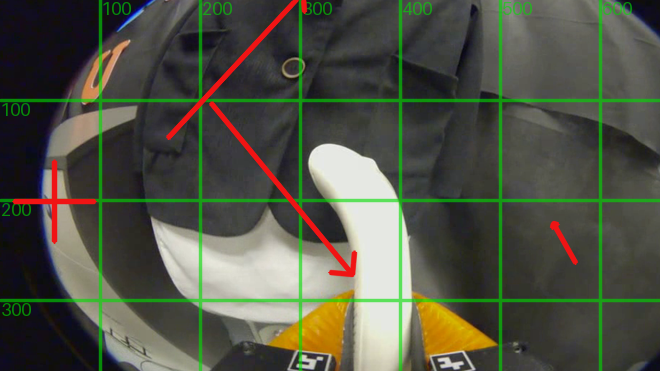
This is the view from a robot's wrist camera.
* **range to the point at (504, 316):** 35.0 cm
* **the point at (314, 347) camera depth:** 7.3 cm
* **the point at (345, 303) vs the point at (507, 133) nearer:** the point at (345, 303)
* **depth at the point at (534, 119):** 28.8 cm
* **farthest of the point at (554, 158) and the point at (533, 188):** the point at (533, 188)
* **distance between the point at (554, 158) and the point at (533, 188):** 8.4 cm
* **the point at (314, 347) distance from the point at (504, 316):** 58.4 cm
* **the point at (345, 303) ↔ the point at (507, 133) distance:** 47.0 cm
